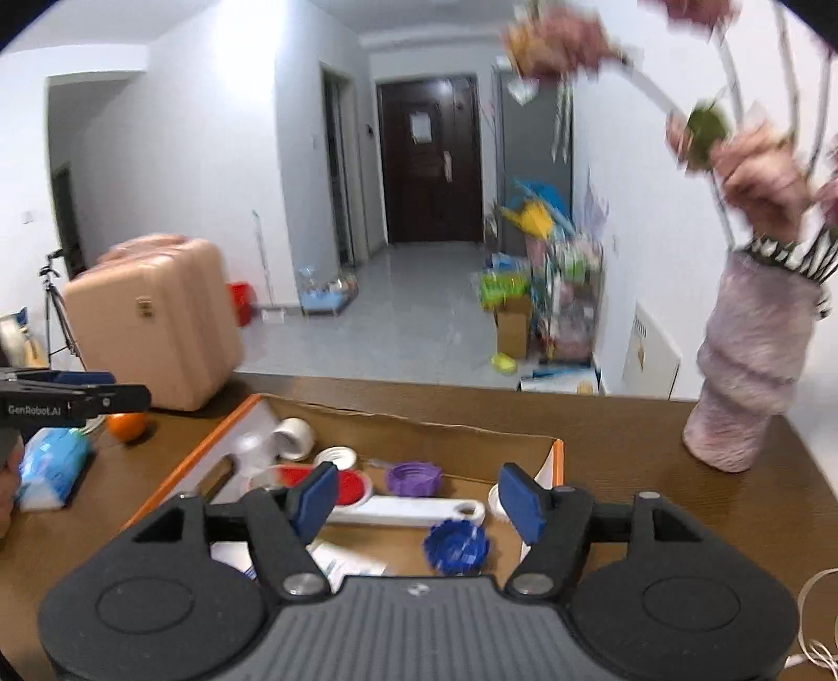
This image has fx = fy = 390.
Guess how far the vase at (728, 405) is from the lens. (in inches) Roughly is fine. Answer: approx. 13 in
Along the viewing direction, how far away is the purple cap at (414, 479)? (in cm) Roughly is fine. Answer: approx. 36 cm
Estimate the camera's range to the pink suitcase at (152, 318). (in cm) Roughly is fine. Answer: approx. 42 cm
